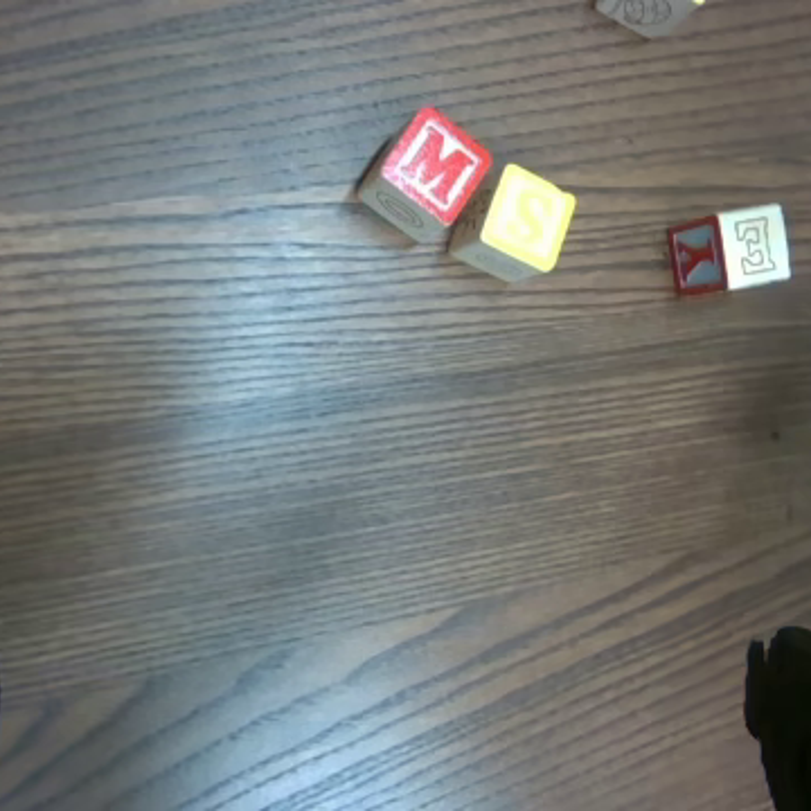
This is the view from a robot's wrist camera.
the yellow block depth along approach from the jaw tips	187 mm.
the yellow block horizontal offset from tool tip	Right by 57 mm.
the yellow block height off gripper centerline, wrist view	Up by 21 mm.
